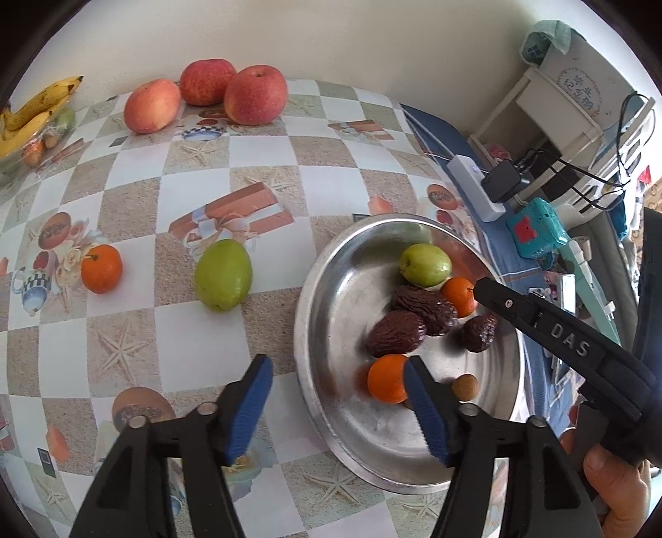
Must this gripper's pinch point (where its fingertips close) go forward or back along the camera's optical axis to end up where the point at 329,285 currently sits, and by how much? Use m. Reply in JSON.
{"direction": "forward", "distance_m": 0.047}

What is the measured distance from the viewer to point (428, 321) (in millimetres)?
184

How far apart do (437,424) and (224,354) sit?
0.438 feet

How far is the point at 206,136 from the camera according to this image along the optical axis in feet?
0.68

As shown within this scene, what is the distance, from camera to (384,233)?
0.20 m

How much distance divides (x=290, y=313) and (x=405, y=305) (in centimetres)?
8.7

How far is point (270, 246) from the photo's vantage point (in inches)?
7.45

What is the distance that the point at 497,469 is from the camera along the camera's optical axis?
0.18 m

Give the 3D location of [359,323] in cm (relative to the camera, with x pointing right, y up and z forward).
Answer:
(1.9, -2.4, 19.2)

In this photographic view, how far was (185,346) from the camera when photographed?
0.473ft

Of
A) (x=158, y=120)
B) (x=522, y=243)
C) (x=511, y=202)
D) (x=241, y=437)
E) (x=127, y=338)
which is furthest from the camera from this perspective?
(x=511, y=202)

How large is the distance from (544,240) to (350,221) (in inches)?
12.23

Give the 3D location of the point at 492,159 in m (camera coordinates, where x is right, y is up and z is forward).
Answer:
(0.352, 0.294, 0.433)

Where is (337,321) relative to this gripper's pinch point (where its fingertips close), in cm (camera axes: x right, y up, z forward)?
(0.2, 1.2, 5.5)

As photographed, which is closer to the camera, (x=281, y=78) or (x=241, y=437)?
(x=241, y=437)

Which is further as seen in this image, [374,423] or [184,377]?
[374,423]

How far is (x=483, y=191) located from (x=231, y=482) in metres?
0.43

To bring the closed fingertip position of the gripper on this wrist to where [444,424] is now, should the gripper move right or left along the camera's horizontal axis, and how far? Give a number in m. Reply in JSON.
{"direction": "right", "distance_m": 0.035}

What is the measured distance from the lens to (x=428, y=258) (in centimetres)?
19.6

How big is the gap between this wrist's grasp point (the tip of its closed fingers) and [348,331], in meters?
0.06

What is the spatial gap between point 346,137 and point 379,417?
0.994 feet

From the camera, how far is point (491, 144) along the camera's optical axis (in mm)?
460

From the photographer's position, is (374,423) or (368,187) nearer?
(374,423)

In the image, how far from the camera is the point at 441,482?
0.13 metres

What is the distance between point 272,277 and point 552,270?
48.2 cm

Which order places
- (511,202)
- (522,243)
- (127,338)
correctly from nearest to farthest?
1. (127,338)
2. (522,243)
3. (511,202)

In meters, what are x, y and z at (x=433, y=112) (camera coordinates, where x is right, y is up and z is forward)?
(0.214, 0.390, 0.424)
